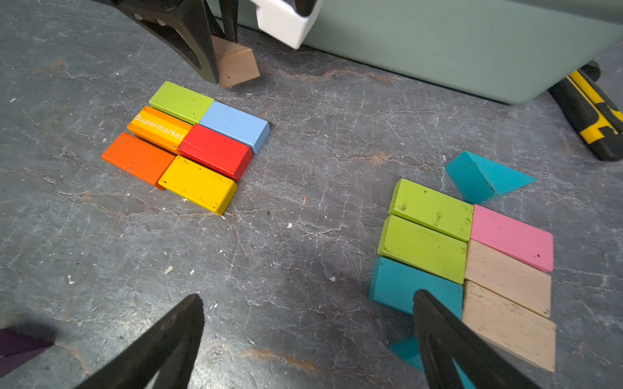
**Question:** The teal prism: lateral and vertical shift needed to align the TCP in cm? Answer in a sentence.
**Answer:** Aiming the tool tip at the teal prism without moving forward requires 14.1 centimetres right and 1.7 centimetres up.

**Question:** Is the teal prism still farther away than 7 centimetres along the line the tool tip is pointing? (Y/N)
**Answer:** Y

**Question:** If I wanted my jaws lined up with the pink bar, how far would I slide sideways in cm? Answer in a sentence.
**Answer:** The off-center distance of the pink bar from the gripper centerline is 15.9 centimetres right.

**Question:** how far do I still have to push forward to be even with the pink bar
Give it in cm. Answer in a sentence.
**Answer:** The pink bar lies ahead of the gripper tips, along the gripper axis, by 7.5 centimetres.

